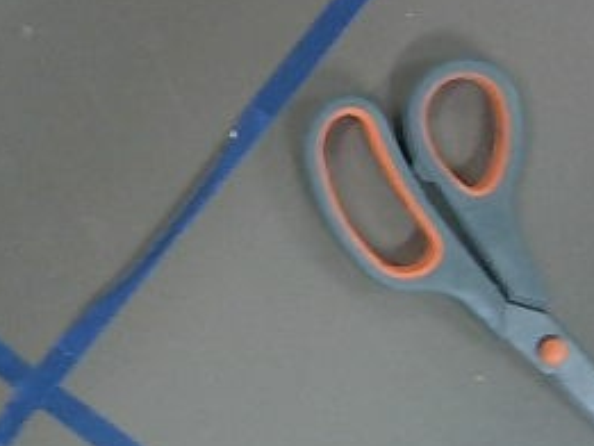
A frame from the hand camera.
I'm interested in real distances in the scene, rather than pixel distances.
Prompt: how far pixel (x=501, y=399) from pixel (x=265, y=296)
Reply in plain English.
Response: The distance separating pixel (x=501, y=399) and pixel (x=265, y=296) is roughly 9.2 cm.

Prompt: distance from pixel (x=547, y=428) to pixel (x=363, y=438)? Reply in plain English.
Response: The 3D distance between pixel (x=547, y=428) and pixel (x=363, y=438) comes to 6.6 cm.

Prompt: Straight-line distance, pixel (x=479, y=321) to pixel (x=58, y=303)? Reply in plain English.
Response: In the real scene, pixel (x=479, y=321) and pixel (x=58, y=303) are separated by 14.3 cm, point to point.

